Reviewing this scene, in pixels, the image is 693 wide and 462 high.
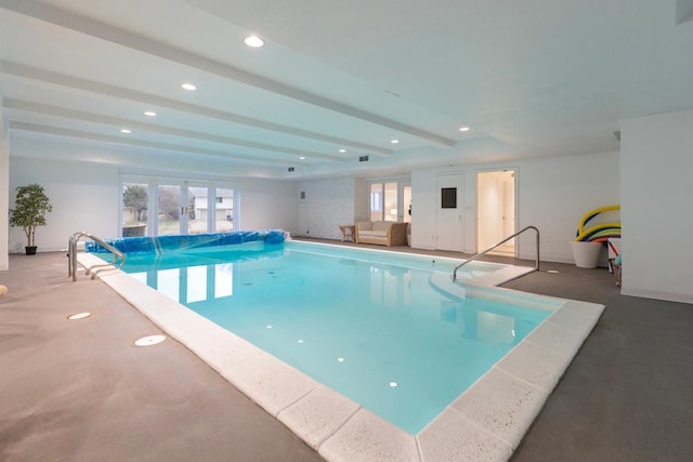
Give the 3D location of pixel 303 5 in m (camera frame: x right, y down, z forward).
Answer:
(-0.26, -1.37, 2.04)

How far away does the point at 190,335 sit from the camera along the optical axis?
8.50ft

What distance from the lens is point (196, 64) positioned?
11.0 feet

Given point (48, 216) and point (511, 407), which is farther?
point (48, 216)

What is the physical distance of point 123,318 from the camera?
3.09m

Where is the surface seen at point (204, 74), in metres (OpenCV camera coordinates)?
(-1.55, -1.71, 3.67)

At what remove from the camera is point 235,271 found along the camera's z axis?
6.46 m

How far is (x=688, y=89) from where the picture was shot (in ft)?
10.6

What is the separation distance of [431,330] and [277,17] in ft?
9.66

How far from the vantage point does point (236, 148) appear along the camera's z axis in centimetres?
828

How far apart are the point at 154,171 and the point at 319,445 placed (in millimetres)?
10545

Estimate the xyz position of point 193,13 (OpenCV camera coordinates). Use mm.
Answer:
(-1200, -1705, 2635)

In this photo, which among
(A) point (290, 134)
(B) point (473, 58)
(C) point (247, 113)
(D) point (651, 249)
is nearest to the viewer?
(B) point (473, 58)

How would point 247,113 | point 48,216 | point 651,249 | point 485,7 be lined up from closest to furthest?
1. point 485,7
2. point 651,249
3. point 247,113
4. point 48,216

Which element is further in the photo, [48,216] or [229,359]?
[48,216]

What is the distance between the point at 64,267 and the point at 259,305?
13.2ft

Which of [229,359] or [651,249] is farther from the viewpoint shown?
[651,249]

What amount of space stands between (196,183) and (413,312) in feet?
31.5

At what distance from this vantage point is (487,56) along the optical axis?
271cm

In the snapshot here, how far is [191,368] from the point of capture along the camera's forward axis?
212cm

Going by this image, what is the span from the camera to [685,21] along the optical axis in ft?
7.22

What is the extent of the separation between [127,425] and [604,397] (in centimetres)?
245

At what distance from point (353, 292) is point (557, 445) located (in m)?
3.42
